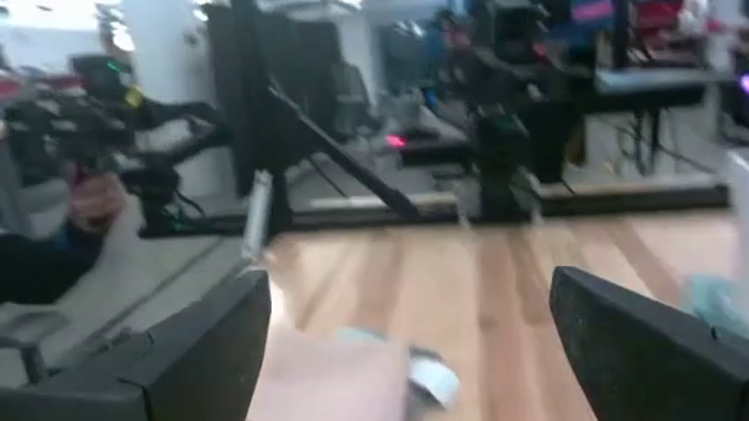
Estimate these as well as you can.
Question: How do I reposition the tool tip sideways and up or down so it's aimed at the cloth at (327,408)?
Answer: Translate 1.5 inches to the left and 7.5 inches down.

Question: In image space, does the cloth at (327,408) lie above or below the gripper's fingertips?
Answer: The cloth at (327,408) appears below the gripper's fingertips in the photo.

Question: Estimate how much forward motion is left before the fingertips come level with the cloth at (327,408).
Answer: 6.4 inches more.

